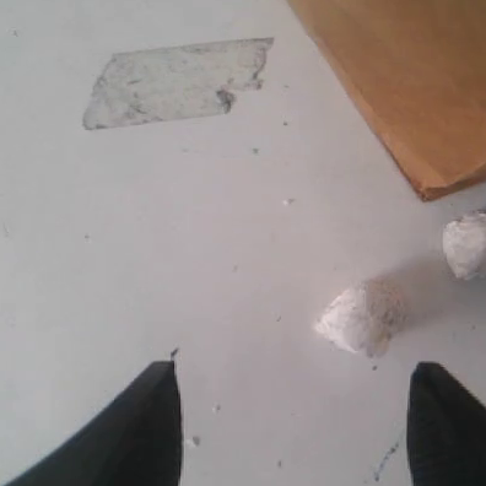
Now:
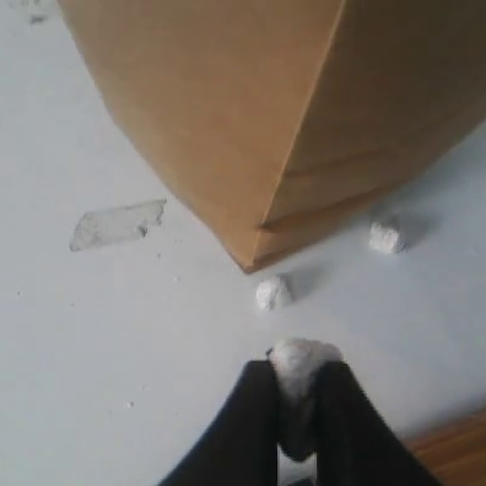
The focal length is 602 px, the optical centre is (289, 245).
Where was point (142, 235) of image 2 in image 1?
[226, 107]
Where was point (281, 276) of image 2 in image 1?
out of view
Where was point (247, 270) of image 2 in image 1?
[426, 193]
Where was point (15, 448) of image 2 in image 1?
out of view
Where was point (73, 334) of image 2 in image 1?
[89, 297]
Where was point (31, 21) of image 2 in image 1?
out of view
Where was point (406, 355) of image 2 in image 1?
out of view
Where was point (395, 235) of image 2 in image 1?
out of view
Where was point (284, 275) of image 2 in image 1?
out of view
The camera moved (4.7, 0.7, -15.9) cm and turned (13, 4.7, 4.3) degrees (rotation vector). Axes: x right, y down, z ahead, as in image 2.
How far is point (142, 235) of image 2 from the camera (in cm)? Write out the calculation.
In image 1: (226, 107)
Lens distortion: small
Corrected for the turn = (226, 107) rotated by (-13, -4.7, -4.3) degrees = (173, 252)
Shift in x = 173 - 142 = 31 px
Pixels from centre = 173 - 289 = -116 px
Depth = (focal length * move right - pixels from centre * move ahead) / shift = (602 * 4.7 - (-116) * (-15.9)) / 31 = (2829.4 - 1844.4) / 31 = 985 / 31 = 31.8 cm
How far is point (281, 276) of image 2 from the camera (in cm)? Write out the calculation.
In image 1: out of view, so can't triangulate
Estimated depth ~ 33.0 cm
